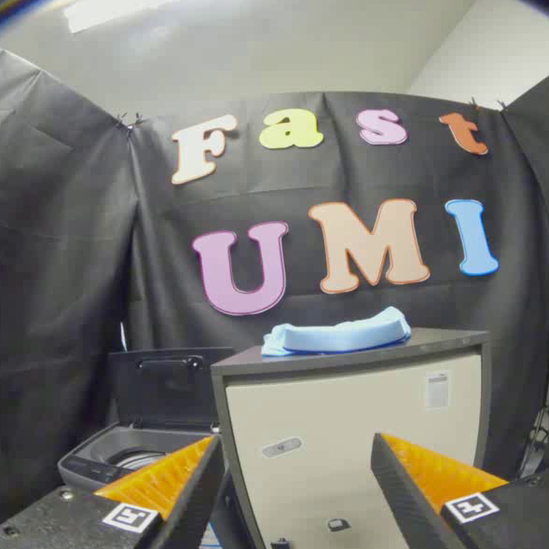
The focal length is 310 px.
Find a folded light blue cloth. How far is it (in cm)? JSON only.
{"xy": [338, 333], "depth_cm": 37.6}
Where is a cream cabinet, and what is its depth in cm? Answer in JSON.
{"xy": [352, 470], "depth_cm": 36.3}
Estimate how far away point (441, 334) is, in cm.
44.6
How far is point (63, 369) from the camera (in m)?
0.59
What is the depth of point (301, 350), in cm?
39.6
